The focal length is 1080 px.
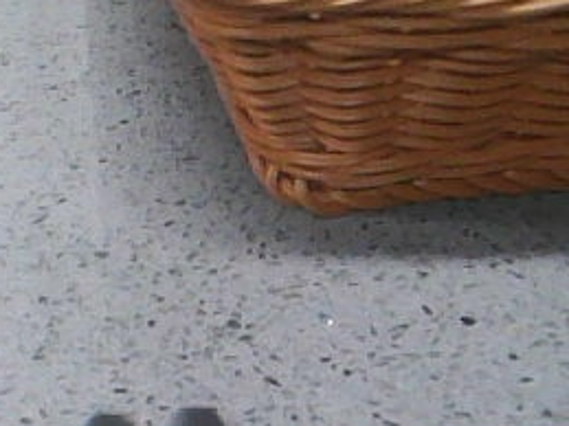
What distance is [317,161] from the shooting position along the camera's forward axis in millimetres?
223

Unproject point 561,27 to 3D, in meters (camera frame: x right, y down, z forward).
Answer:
(0.046, -0.031, 0.191)

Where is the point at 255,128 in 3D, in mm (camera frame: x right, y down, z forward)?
(-6, -17, 225)

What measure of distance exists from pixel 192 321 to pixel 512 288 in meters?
0.064

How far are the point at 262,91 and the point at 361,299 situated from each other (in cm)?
4.5

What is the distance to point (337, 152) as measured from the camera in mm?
220

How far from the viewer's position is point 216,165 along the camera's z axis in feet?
0.823

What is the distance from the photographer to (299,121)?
215 mm

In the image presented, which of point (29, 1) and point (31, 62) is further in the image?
point (29, 1)

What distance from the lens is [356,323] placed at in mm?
209

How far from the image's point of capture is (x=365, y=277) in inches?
8.69

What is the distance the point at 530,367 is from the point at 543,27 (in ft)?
0.198

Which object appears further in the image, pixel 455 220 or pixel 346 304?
pixel 455 220

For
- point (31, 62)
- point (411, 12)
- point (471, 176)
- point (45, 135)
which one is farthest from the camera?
point (31, 62)

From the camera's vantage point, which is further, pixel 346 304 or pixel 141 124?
pixel 141 124

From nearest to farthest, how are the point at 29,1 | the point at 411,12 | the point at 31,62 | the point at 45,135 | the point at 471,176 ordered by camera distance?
the point at 411,12 < the point at 471,176 < the point at 45,135 < the point at 31,62 < the point at 29,1

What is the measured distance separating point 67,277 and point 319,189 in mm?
57

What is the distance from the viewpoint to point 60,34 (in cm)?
30.3

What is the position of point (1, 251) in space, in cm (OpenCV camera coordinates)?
(-5.8, 0.8, 21.9)

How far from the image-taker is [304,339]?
204mm

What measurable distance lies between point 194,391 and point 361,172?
0.061 metres

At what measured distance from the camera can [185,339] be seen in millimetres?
201
